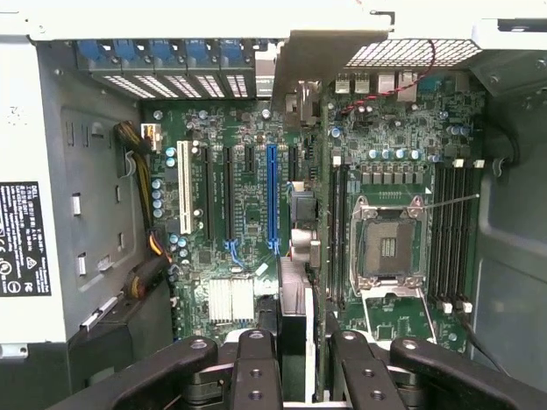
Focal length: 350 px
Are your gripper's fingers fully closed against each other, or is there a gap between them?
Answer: There is a gap between them
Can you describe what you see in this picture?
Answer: Black gripper fingers reach in from the bottom edge over an opened desktop computer case, with a green circuit board and its slots and connectors exposed.
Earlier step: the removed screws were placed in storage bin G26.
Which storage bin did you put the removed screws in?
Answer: The removed screws were put in storage bin G26.
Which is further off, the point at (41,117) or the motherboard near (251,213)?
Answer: the motherboard near (251,213)
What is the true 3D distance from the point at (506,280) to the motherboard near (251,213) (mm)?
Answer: 242 mm
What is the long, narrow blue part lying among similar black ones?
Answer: It is an expansion card slot.
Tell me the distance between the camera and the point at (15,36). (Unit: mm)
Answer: 173 mm
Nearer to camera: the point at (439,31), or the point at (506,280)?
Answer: the point at (439,31)
